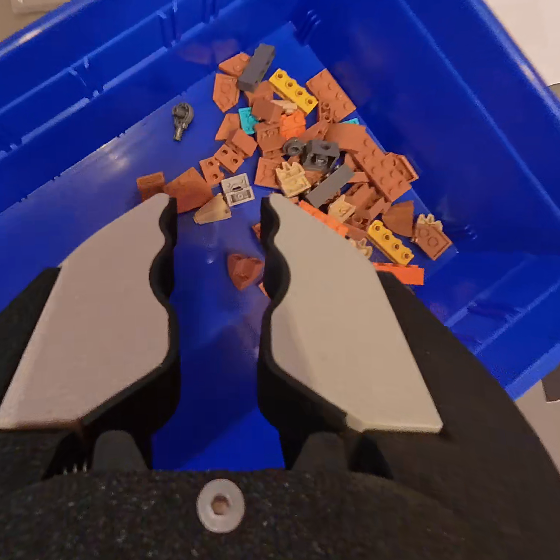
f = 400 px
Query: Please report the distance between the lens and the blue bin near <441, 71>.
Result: 0.189 meters
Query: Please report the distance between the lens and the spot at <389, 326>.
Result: 0.086 meters
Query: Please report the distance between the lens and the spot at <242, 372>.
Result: 0.249 meters
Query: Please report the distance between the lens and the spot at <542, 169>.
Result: 0.189 meters
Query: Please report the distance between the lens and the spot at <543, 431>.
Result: 0.295 meters
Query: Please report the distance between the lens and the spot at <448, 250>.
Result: 0.271 meters
